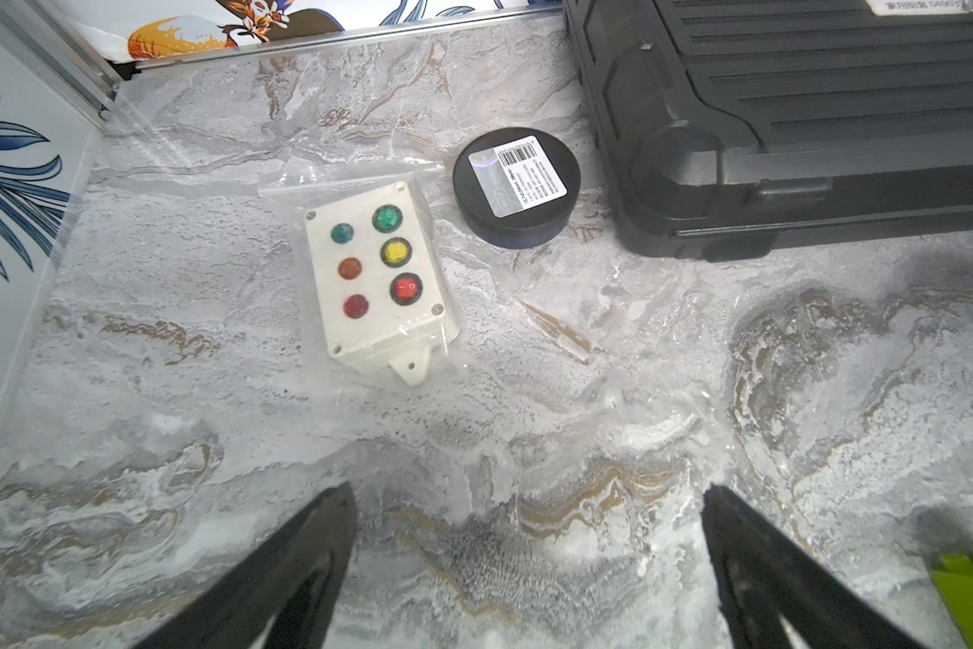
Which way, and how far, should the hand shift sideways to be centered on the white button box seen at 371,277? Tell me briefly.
7.9 centimeters to the left.
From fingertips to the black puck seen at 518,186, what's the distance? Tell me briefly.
My estimate: 18.4 centimeters.
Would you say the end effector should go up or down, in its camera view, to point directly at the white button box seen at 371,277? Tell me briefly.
Should be up.
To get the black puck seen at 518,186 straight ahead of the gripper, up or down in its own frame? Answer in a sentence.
You'd move up.
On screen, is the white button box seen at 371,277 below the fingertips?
No.
